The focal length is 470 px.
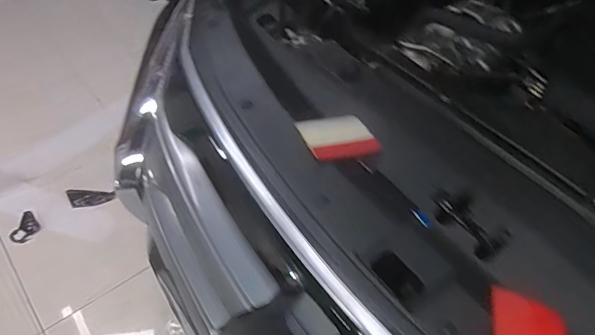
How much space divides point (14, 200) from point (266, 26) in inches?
58.94

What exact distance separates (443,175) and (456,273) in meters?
0.14

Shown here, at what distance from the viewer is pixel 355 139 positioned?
653 millimetres

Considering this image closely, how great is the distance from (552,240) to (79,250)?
1621 millimetres

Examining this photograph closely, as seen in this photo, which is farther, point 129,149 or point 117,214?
point 117,214

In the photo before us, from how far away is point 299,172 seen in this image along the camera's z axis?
2.055 feet

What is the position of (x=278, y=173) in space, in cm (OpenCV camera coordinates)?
(-2.5, 0.8, 63.5)

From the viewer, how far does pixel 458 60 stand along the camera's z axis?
2.694 feet

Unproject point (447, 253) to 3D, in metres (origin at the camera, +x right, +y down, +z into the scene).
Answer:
(0.175, 0.100, 0.548)

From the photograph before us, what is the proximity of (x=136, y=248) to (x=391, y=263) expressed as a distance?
135.8 centimetres

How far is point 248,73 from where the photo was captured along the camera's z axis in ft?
2.18

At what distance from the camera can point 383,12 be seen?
94.1 cm

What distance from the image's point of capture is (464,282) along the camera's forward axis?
20.42 inches

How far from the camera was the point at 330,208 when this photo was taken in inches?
23.63

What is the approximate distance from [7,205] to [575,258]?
1934mm

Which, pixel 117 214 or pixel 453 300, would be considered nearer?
pixel 453 300

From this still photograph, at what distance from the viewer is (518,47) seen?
32.41 inches

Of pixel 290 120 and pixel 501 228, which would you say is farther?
pixel 290 120

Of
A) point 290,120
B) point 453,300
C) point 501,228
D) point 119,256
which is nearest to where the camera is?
point 453,300

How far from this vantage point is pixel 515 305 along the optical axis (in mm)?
479

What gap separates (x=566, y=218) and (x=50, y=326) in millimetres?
1572

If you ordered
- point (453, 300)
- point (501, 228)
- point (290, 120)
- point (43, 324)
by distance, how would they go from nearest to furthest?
point (453, 300)
point (501, 228)
point (290, 120)
point (43, 324)

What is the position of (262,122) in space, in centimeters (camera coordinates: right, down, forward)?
(-5.0, -6.4, 66.1)
